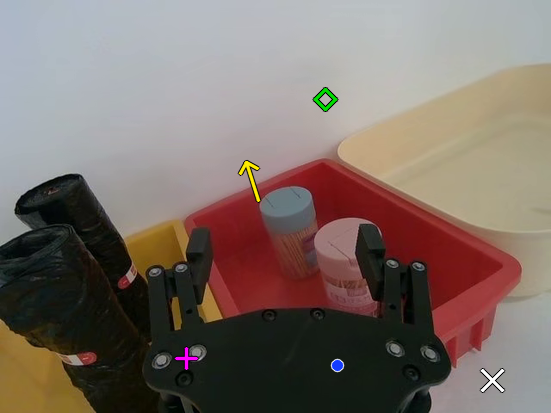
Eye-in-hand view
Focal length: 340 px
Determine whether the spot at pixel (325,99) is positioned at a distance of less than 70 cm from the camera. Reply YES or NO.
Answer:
YES
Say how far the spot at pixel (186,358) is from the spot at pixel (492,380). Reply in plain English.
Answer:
The estimated distance from the spot at pixel (492,380) to the spot at pixel (186,358) is 22.9 cm.
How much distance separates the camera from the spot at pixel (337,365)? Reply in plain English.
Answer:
The camera is separated from the spot at pixel (337,365) by 9.8 cm.
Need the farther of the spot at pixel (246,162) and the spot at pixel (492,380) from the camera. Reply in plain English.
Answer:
Ranking the spot at pixel (246,162) and the spot at pixel (492,380) by depth, the farther comes out as the spot at pixel (246,162).
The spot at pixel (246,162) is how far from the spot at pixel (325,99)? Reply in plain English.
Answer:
The spot at pixel (325,99) and the spot at pixel (246,162) are 12.1 cm apart.
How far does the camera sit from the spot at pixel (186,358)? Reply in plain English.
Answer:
The distance from the camera to the spot at pixel (186,358) comes out to 10.2 cm.
